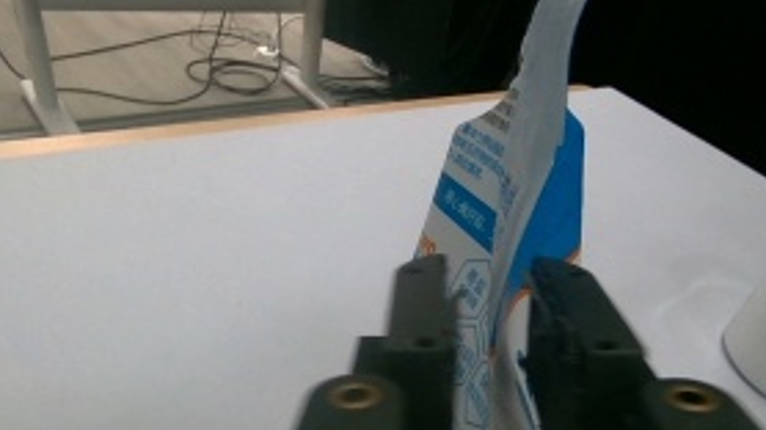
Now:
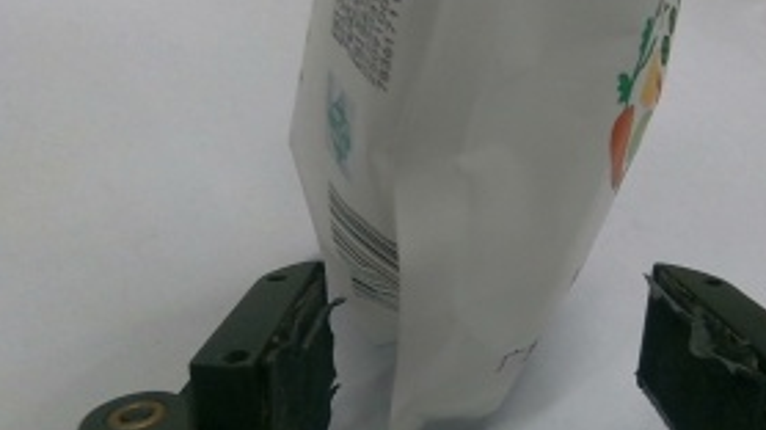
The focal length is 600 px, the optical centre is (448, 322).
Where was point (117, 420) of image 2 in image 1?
on the gripper
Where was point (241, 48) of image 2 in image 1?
[254, 414]
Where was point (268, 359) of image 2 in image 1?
on the gripper
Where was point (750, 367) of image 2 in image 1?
on the gripper
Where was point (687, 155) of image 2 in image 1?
out of view
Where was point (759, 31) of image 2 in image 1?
[658, 333]
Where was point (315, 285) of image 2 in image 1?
on the gripper
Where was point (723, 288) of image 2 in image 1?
on the gripper
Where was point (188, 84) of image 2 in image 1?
out of view
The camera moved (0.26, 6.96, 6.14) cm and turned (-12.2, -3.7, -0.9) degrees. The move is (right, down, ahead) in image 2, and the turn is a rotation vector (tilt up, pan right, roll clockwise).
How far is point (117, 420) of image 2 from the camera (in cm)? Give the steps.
Match in image 1: it moves with the camera, so can't triangulate
Depth ~ 7.2 cm
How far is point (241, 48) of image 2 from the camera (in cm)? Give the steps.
Match in image 1: (254, 414)
Lens distortion: small
Corrected for the turn = (254, 414) rotated by (12.2, 3.7, 0.9) degrees = (297, 282)
Parallax in y = 282 - 48 = 234 px
Pixels from centre = 282 - 322 = -40 px
Depth = (focal length * move down - pixels from centre * move ahead) / parallax = (600 * 6.96 - (-40) * 6.14) / 234 = (4176 - (-245.6)) / 234 = 4421.6 / 234 = 18.9 cm
